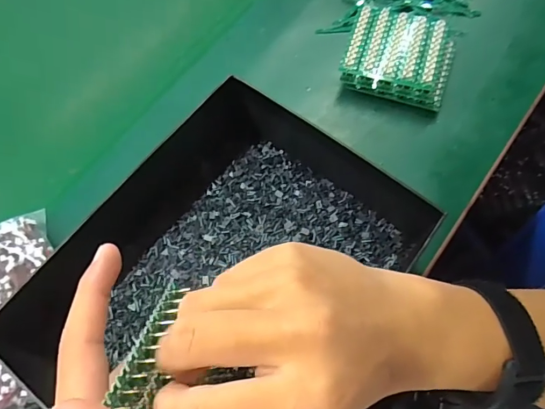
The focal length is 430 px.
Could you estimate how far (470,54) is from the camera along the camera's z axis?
1.387ft

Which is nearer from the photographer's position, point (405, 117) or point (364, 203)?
point (364, 203)

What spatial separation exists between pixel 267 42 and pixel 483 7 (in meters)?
0.231

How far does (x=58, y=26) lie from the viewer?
2.131ft

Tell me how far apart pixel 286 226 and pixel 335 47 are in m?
0.226

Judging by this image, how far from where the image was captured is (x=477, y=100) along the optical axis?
40.0cm

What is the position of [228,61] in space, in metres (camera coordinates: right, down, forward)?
(-0.045, -0.150, 0.455)

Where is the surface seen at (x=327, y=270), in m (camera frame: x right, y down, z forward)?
(0.023, 0.027, 0.174)

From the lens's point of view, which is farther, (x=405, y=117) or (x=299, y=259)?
(x=405, y=117)

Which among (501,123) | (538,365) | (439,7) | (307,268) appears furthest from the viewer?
(439,7)

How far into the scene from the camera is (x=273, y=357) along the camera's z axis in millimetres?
141

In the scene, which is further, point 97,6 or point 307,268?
point 97,6

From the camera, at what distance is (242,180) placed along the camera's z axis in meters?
0.340

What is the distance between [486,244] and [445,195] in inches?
17.36

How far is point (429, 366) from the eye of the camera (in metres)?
0.185

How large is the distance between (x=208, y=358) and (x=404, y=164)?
287mm

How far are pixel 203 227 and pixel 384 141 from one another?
18.5 centimetres

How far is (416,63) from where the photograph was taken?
39.4cm

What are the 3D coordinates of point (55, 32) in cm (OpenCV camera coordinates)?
(-31.6, -25.0, 64.9)

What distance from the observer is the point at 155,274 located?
31.0 centimetres

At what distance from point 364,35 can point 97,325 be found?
1.152 feet

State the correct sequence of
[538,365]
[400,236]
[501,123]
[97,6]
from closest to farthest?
[538,365] < [400,236] < [501,123] < [97,6]

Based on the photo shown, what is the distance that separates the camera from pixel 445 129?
0.390 meters
